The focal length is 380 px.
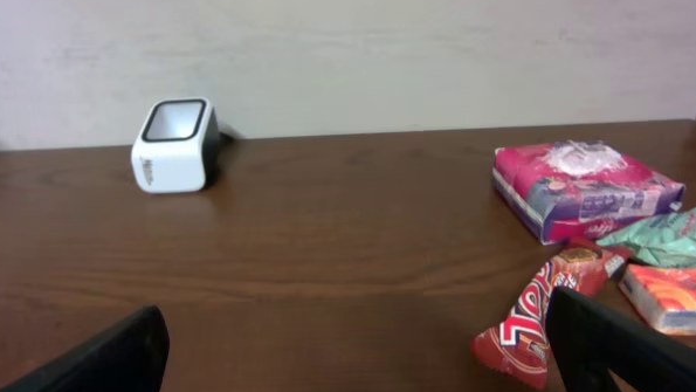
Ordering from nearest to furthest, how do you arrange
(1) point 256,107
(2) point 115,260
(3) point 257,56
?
(2) point 115,260
(3) point 257,56
(1) point 256,107

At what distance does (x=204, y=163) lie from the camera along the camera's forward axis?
45.6 centimetres

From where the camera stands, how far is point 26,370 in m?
0.275

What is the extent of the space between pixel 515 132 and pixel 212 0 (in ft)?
1.566

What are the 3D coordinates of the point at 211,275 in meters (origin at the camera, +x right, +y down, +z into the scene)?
(-0.127, 0.074, 0.351)

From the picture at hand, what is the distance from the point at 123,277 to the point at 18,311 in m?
0.083

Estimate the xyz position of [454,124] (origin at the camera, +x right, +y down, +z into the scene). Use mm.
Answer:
(166, -111, 591)

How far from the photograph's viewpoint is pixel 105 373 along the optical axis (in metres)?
0.070

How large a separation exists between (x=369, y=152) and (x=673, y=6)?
445mm

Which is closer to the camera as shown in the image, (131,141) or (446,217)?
(446,217)

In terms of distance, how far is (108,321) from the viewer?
0.311 meters

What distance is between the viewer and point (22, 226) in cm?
43.1

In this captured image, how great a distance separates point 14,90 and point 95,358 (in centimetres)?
70.7

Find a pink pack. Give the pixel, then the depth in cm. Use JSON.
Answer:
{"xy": [583, 188], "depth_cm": 34.6}

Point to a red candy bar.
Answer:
[541, 317]

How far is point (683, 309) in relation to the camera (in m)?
0.262

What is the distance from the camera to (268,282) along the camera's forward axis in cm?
34.1

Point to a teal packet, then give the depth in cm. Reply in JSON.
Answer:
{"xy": [682, 236], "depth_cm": 30.4}

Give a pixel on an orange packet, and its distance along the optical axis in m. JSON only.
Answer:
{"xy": [676, 298], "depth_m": 0.268}

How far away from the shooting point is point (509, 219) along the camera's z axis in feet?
1.326

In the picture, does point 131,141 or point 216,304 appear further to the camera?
point 131,141
